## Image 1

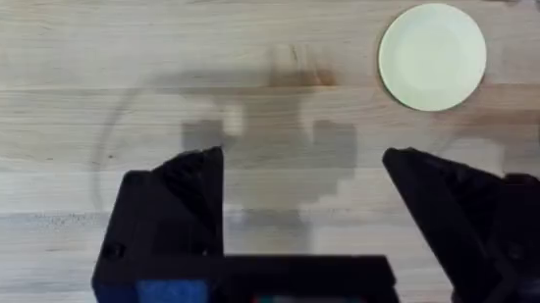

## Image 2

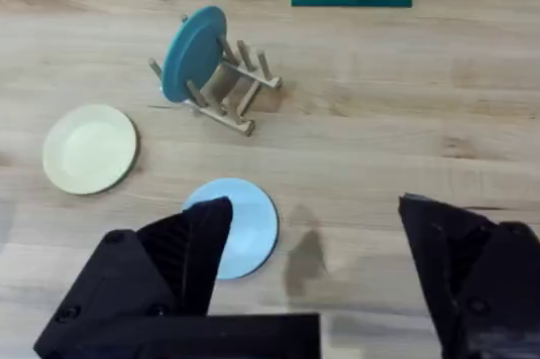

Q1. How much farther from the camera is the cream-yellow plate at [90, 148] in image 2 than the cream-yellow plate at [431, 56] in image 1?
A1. 7.0 cm.

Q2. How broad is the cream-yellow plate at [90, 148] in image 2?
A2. Approximately 11.7 cm.

